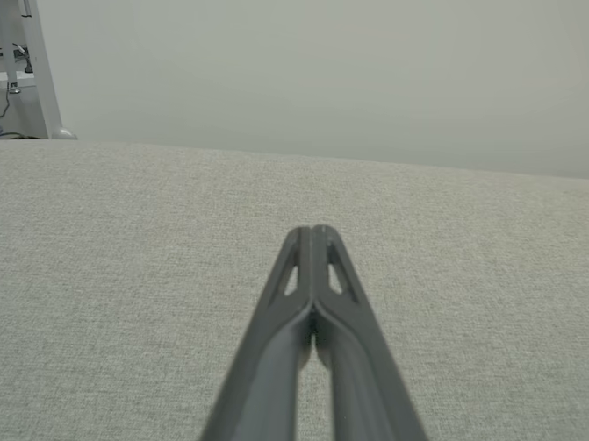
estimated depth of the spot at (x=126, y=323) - 9.9 inches
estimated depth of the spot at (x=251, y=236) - 12.8 inches
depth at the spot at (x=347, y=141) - 27.5 inches
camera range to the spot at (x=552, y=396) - 9.3 inches
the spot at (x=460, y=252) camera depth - 13.0 inches
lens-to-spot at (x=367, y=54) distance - 24.2 inches
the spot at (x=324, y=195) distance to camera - 15.3 inches
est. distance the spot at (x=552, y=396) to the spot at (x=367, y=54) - 20.1 inches
